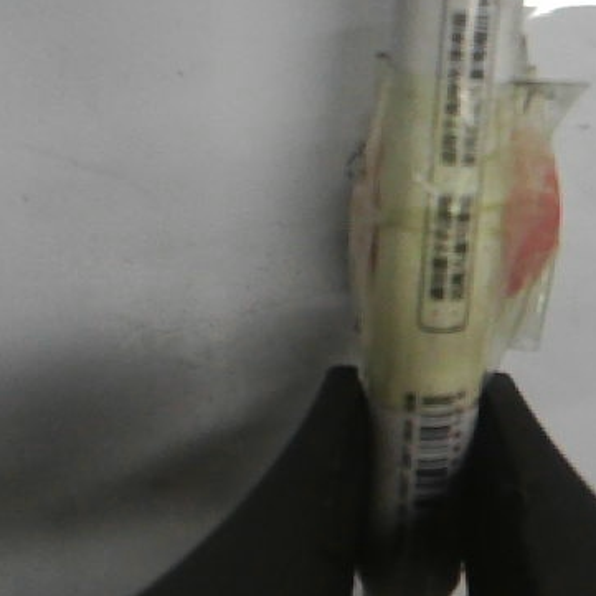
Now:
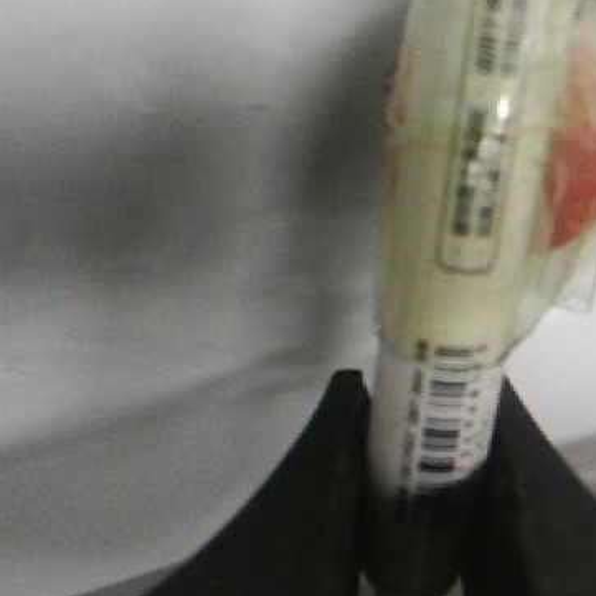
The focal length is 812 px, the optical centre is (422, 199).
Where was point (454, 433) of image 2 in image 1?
moved
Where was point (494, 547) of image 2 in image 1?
on the gripper
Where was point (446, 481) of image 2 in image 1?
moved
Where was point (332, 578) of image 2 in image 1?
on the gripper
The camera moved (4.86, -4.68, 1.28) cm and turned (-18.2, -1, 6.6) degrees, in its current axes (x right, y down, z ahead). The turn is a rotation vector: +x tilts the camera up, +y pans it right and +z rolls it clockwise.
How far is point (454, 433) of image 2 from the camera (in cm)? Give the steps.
Match in image 1: it moved, so can't triangulate
Depth by eye ~ 8.5 cm
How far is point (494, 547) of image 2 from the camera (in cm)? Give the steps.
Match in image 1: it moves with the camera, so can't triangulate
Depth by eye ~ 8.4 cm
